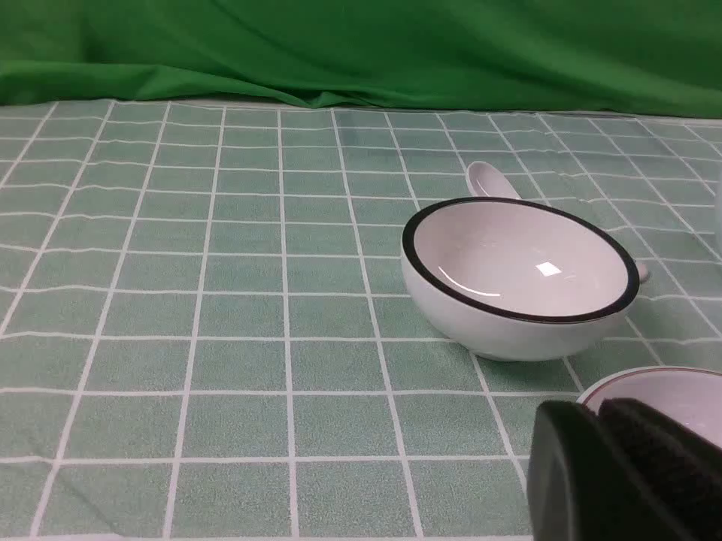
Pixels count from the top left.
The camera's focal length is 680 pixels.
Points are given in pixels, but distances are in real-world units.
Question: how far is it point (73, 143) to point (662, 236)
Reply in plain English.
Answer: Roughly 17 in in a straight line.

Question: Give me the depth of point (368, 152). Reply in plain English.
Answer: Roughly 22 in from the viewpoint.

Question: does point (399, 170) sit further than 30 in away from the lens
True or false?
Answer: False.

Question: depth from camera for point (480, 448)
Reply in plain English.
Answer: Approximately 12 in.

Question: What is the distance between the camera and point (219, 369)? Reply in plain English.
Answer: 13 in from the camera.

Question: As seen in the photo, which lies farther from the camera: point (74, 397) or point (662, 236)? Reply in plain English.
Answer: Point (662, 236) sits farther back.

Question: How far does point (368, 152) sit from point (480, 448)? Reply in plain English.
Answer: roughly 12 in

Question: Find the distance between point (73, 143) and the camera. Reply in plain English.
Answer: It's 20 in away.

